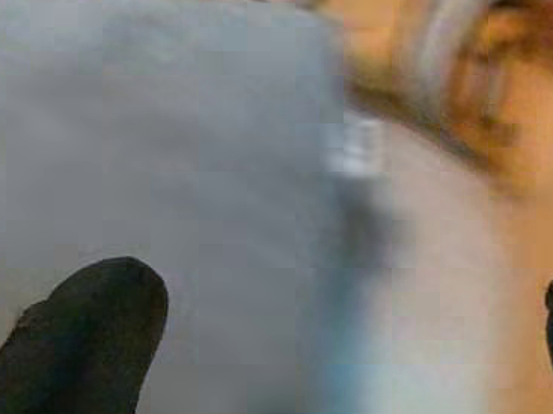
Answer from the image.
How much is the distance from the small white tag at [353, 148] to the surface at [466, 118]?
about 84 millimetres
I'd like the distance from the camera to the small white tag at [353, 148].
about 262 millimetres
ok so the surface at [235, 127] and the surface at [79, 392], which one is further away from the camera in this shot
the surface at [235, 127]
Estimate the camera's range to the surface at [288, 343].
about 192 millimetres
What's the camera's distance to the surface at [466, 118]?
about 312 millimetres
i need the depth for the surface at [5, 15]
about 219 millimetres
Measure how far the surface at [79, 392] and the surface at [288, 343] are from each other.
about 127 millimetres
